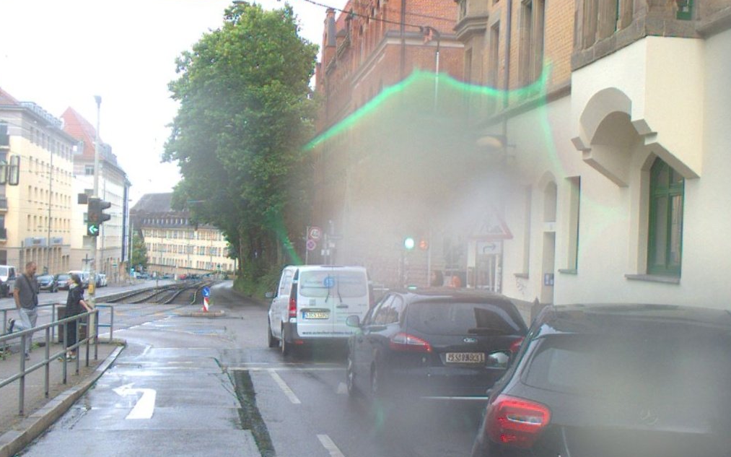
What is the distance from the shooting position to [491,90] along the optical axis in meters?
30.3

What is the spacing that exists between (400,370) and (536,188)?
535 inches

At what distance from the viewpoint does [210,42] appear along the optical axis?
7990 centimetres

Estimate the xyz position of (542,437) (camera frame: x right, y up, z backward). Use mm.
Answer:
(854, -965, -5657)

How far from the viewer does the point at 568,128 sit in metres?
23.2

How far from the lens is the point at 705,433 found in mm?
5486

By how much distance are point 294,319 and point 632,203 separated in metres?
7.25

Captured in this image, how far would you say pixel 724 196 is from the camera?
15868 millimetres

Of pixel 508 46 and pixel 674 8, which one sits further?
pixel 508 46

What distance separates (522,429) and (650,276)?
13.2m

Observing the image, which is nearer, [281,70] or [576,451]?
[576,451]

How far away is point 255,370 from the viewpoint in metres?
20.1

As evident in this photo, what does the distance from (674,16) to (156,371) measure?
398 inches

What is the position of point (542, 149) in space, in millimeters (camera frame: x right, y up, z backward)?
(3747, 1587, -25031)

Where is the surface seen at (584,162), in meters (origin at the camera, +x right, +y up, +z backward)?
(4.11, 1.18, -22.17)

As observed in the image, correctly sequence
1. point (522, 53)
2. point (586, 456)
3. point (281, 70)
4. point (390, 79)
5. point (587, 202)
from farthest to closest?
point (281, 70) → point (390, 79) → point (522, 53) → point (587, 202) → point (586, 456)

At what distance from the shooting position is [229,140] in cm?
7602

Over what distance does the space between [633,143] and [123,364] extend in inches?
389

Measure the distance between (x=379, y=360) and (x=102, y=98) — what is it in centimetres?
1522

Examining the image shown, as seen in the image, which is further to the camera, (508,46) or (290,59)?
(290,59)

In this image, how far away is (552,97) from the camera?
2432 centimetres

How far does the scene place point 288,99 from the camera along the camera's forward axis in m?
78.4

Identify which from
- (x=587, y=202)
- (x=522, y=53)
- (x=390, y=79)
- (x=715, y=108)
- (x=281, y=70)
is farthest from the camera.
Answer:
(x=281, y=70)
